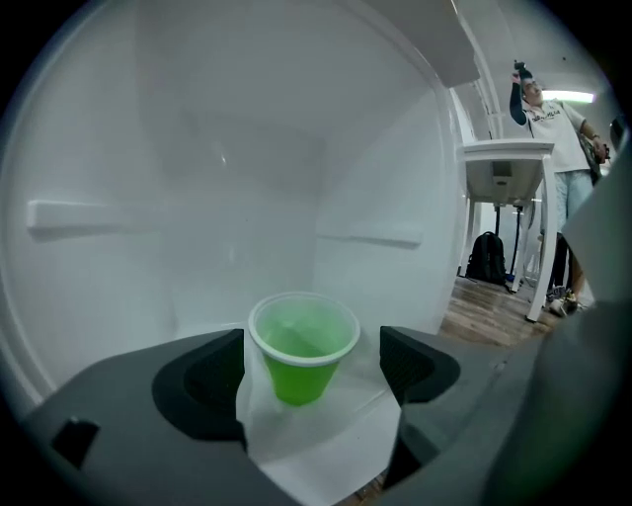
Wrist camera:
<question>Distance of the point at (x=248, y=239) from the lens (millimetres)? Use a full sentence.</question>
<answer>Looking through the camera, the point at (x=248, y=239) is about 170 millimetres away.</answer>
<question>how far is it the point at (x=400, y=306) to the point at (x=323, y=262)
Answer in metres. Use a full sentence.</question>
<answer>The distance separating the point at (x=400, y=306) and the point at (x=323, y=262) is roughly 0.111 metres.</answer>
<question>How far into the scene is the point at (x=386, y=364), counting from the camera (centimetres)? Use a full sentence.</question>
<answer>The point at (x=386, y=364) lies at roughly 8.0 centimetres from the camera.</answer>
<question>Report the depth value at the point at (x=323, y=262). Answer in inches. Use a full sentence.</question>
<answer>Along the camera's viewing axis, the point at (x=323, y=262) is 7.8 inches out.</answer>
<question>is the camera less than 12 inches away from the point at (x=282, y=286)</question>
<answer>Yes.</answer>
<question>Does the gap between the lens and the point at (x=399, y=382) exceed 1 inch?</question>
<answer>Yes.</answer>
